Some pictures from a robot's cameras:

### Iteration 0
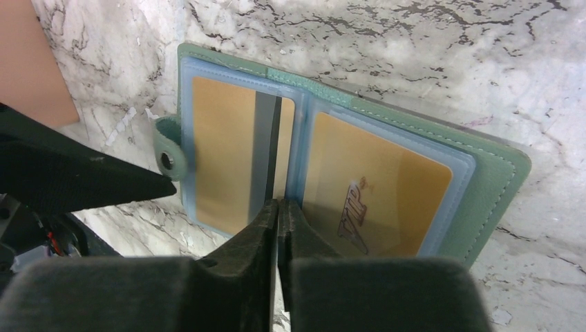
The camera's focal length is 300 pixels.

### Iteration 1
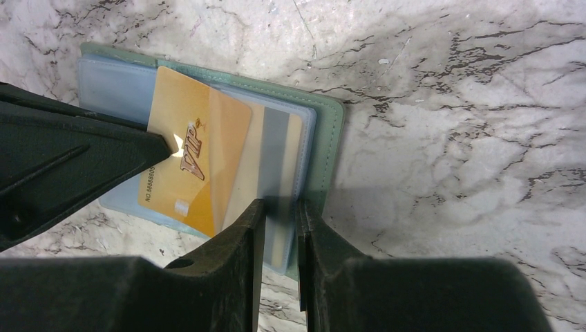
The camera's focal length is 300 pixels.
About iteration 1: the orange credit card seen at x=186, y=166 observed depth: 0.162 m
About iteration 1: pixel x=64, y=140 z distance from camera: 0.137 m

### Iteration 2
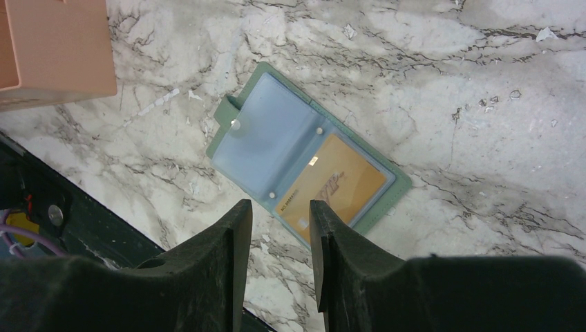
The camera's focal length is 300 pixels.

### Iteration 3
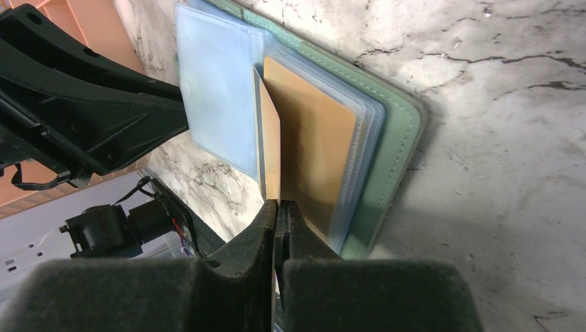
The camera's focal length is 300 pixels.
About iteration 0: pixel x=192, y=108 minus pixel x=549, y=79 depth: 0.065 m

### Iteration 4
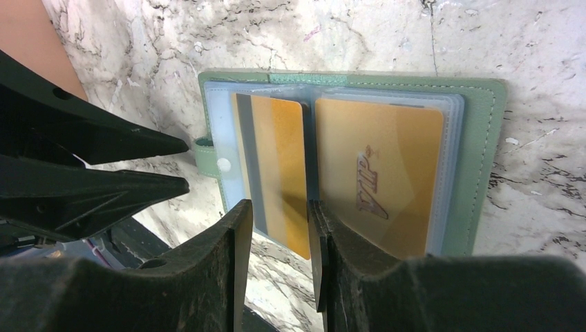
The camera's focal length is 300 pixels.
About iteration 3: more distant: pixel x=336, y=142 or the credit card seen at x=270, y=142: The credit card seen at x=270, y=142
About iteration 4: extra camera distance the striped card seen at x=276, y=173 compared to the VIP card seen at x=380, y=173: 0.034 m
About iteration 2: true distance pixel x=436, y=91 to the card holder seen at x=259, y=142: 0.139 m
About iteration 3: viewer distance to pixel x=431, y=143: 0.095 m
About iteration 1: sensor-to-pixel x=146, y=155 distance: 0.156 m
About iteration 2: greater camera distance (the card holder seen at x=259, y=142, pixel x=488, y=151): The card holder seen at x=259, y=142
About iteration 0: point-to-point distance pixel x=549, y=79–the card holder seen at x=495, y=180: 0.033 m
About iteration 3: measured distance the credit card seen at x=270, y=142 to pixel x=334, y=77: 0.048 m
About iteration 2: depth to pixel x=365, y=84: 0.228 m
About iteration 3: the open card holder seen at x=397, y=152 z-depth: 0.098 m
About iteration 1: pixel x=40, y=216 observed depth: 0.141 m
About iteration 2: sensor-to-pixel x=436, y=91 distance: 0.210 m
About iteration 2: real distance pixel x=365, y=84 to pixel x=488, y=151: 0.098 m
